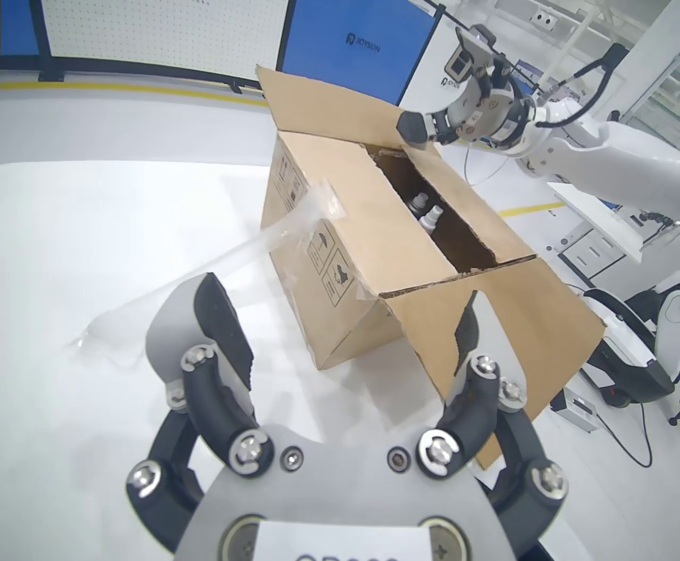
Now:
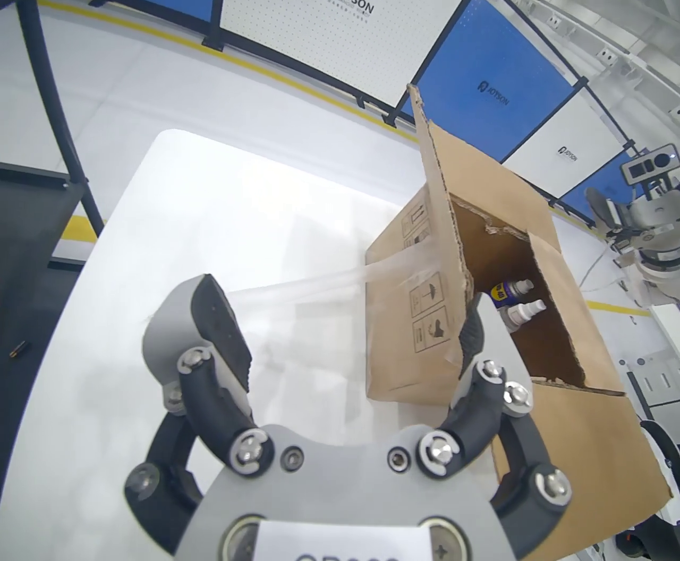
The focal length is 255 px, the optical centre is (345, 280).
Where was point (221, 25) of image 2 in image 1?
[52, 54]
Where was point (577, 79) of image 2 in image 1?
[435, 9]
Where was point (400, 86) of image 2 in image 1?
[270, 61]
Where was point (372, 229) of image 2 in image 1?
[261, 199]
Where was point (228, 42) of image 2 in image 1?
[67, 69]
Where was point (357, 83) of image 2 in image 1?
[223, 68]
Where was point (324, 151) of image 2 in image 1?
[214, 148]
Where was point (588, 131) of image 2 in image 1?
hidden
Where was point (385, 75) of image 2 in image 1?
[249, 53]
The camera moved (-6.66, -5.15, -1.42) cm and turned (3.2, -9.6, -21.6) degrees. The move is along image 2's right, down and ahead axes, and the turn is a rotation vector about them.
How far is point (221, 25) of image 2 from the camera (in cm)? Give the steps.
Match in image 1: (52, 54)
Lens distortion: too large to triangulate
Depth: about 161.7 cm
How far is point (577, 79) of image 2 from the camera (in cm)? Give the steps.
Match in image 1: (435, 9)
Lens distortion: too large to triangulate
Depth: about 205.2 cm
